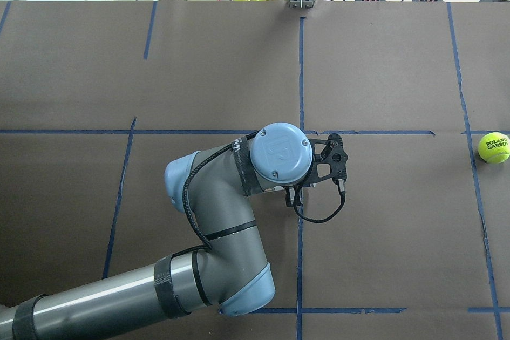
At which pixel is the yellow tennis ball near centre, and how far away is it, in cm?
(493, 147), 82.2 cm
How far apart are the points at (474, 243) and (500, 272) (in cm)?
7.6
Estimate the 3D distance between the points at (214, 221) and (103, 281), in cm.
16.0
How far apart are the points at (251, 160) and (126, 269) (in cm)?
48.5
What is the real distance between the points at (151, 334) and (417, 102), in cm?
78.0
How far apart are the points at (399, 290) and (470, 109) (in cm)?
47.5
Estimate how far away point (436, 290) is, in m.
0.773
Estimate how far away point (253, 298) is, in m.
0.480
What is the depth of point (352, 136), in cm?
89.3
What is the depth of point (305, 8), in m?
1.020
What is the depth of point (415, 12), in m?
1.027
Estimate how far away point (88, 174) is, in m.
0.854
